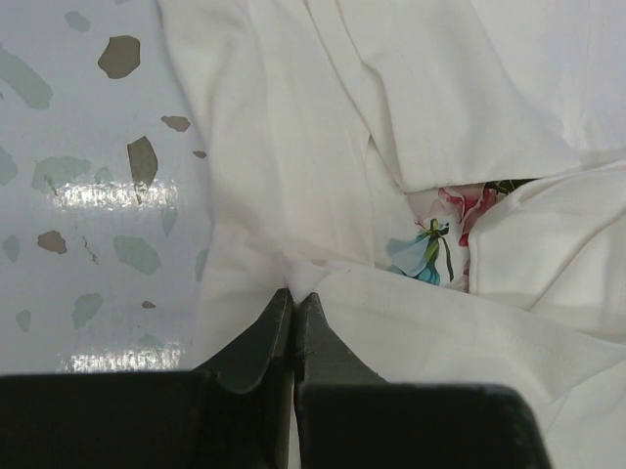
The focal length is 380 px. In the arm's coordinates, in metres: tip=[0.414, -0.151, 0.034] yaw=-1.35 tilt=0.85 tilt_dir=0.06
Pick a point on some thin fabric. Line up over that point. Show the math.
Thin fabric: at (359, 121)
Going straight down, the gripper lands at: (291, 292)
Offset right in the picture ≈ 0.027 m
Offset up in the picture ≈ 0.074 m
Picture right, in the arm's axes = (cos(yaw), sin(yaw)) = (cos(-1.35), sin(-1.35)) = (0.219, -0.976)
Picture up, in the arm's axes = (-sin(yaw), cos(yaw)) = (0.976, 0.219)
Move = offset right * picture right + offset up * picture up = 0.027 * (0.219, -0.976) + 0.074 * (0.976, 0.219) = (0.078, -0.010) m
Target = tip + move = (0.414, -0.151) + (0.078, -0.010) = (0.492, -0.161) m
Distance to move = sqrt(0.078^2 + (-0.010)^2) = 0.079 m
Lined up before the move (within 0.02 m)? 0.079 >= 0.02, so no
